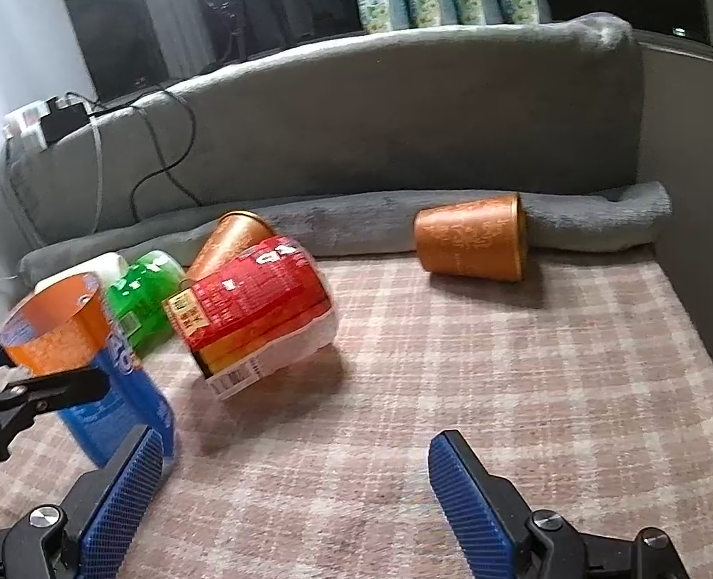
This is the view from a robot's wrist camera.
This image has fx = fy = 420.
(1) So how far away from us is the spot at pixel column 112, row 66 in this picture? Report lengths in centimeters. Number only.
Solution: 81.6
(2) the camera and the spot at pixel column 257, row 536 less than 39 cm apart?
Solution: Yes.
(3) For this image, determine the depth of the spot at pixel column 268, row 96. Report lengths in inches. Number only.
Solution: 14.7
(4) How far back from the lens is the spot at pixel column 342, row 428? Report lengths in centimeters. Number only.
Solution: 23.7
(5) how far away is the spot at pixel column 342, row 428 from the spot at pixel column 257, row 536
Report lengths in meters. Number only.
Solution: 0.081
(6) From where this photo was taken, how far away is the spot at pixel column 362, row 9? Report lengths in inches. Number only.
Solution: 18.2
